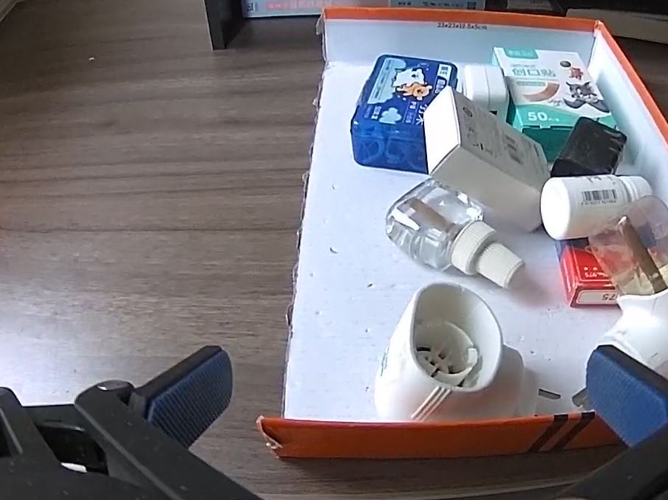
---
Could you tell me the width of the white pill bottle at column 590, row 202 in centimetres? Looks like 2.9 cm.
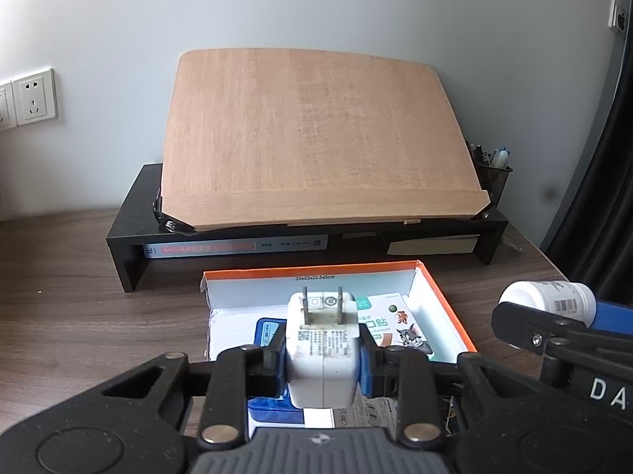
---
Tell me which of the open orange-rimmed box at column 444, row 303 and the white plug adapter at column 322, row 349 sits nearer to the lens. The white plug adapter sits closer.
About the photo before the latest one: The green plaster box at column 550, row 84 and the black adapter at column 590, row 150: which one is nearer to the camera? That's the black adapter.
